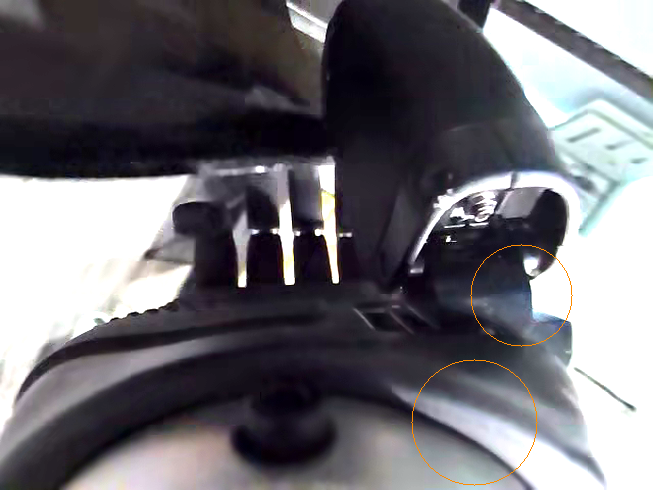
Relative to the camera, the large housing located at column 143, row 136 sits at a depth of 63 mm.
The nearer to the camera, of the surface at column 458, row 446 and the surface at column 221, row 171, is the surface at column 458, row 446.
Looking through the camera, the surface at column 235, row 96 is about 77 mm away.
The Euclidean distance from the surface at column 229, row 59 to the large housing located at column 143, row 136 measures 31 mm.
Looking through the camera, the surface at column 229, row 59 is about 77 mm away.
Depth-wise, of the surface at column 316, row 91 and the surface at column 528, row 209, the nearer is the surface at column 528, row 209.
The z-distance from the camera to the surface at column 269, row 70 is 86 mm.
